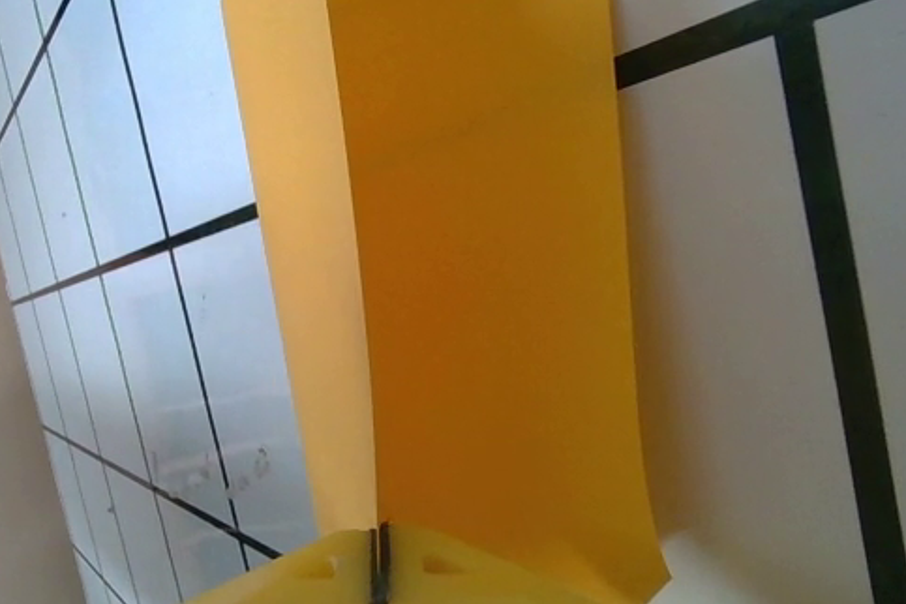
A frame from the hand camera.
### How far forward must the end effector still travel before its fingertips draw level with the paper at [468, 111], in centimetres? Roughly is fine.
Something like 4 centimetres.

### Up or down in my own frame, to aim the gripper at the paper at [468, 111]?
Shift up.

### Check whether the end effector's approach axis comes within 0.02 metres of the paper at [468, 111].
No.

